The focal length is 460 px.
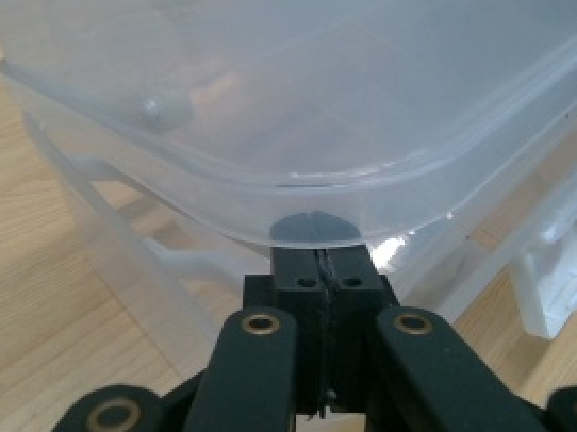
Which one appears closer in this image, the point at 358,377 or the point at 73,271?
the point at 358,377

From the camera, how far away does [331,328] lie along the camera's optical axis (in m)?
0.083

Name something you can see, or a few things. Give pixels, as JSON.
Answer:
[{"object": "clear plastic box", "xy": [322, 96]}]

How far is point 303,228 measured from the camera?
97 mm

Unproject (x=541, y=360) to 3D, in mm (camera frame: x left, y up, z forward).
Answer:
(-141, -81, 264)

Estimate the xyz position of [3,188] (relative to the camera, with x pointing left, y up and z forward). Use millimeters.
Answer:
(179, 17, 279)

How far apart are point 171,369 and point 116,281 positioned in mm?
54

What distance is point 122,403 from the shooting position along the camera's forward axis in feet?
0.187

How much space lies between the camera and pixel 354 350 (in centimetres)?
8.2

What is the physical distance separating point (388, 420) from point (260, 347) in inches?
0.95

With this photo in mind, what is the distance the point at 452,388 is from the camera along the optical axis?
0.194ft

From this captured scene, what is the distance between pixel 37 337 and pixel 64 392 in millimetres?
34

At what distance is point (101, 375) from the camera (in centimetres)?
21.9

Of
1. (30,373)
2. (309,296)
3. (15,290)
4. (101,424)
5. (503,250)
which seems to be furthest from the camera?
(15,290)

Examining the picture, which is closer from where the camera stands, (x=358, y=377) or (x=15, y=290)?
(x=358, y=377)

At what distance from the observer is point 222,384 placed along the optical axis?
0.060m

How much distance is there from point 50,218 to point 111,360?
4.00 inches

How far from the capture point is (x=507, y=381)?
25.2cm
